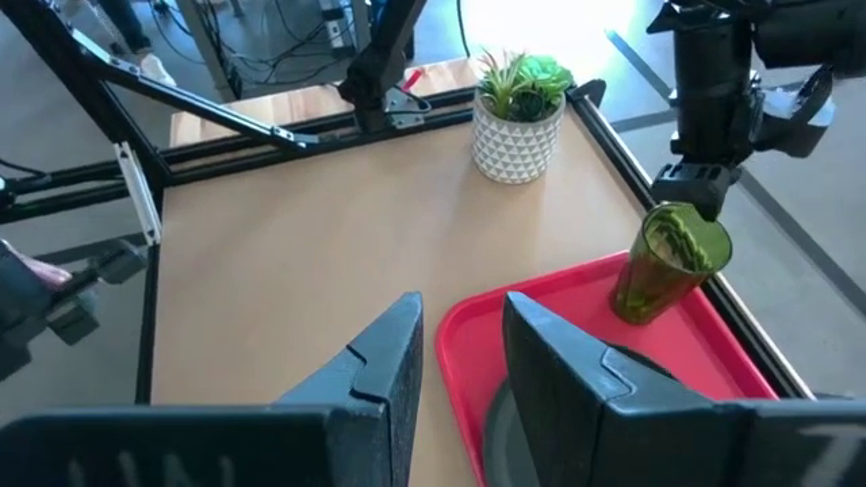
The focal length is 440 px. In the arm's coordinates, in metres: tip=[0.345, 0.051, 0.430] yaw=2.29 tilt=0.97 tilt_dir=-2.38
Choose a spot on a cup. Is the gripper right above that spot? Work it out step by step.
Cup: pixel (681, 248)
Going straight down, the gripper lands: below the image
Gap right in the image ≈ 0.236 m
Gap up in the image ≈ 0.212 m
Image right, in the arm's axes = (cos(yaw), sin(yaw)) = (cos(2.29), sin(2.29)) = (-0.659, 0.752)
Image up, in the arm's axes = (-sin(yaw), cos(yaw)) = (-0.752, -0.659)
Move = gap right · image right + gap up · image up = 0.236 · (-0.659, 0.752) + 0.212 · (-0.752, -0.659) = (-0.315, 0.038) m
Target = tip + move = (0.345, 0.051) + (-0.315, 0.038) = (0.030, 0.089) m
Length of the move = √((-0.315)² + 0.038²) = 0.317 m
Lined up (within 0.02 m)? 0.317 ≥ 0.02, so no
